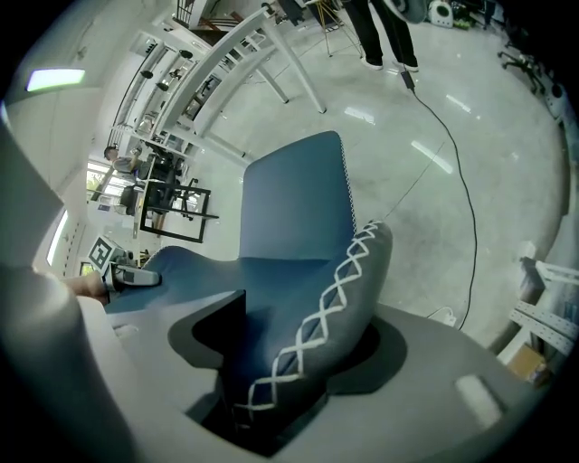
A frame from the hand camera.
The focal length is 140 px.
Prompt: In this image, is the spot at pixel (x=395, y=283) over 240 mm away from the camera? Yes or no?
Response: yes

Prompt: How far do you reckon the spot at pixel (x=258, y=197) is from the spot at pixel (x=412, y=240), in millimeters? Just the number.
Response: 709

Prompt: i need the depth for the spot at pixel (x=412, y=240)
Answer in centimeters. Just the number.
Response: 51.1

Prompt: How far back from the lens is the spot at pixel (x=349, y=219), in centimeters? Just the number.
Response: 30.0

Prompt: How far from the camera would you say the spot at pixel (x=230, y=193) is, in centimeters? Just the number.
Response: 132.1

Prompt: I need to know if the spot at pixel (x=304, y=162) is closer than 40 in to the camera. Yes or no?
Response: yes

